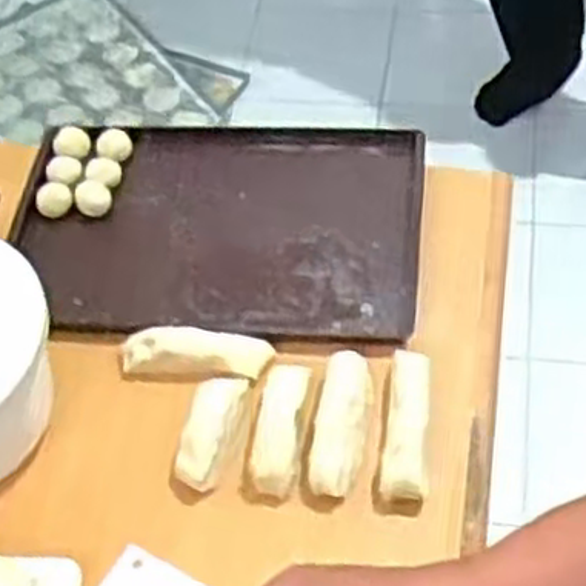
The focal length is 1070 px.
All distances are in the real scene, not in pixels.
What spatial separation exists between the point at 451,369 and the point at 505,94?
1.317 meters

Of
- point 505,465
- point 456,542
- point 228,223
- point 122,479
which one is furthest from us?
point 505,465

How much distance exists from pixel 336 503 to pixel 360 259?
0.244 m

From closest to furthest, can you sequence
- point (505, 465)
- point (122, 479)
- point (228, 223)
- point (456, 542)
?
point (456, 542)
point (122, 479)
point (228, 223)
point (505, 465)

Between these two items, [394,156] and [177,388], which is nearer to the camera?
[177,388]

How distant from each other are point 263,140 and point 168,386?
287 millimetres

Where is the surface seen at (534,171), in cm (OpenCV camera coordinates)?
(45.2, -22.7, 203.3)

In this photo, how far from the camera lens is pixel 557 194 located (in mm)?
1993

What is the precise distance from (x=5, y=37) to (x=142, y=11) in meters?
0.385

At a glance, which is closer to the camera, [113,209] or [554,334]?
[113,209]

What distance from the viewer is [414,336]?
87.5 centimetres

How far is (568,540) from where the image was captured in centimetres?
41.9

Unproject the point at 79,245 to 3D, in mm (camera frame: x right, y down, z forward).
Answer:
(-197, -44, 979)

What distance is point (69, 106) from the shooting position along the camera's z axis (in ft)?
7.293

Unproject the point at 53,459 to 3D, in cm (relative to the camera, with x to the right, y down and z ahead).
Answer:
(-19.5, 13.5, 85.8)

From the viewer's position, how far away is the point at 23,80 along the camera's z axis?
228.0 cm

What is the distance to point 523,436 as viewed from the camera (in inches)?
68.39

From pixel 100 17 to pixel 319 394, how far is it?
1705 mm

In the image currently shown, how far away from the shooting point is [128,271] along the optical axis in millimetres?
952

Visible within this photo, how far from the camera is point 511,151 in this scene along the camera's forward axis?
2.065 m

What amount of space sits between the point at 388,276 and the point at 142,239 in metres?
0.230

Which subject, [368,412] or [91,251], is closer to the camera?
[368,412]

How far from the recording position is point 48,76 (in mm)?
2289
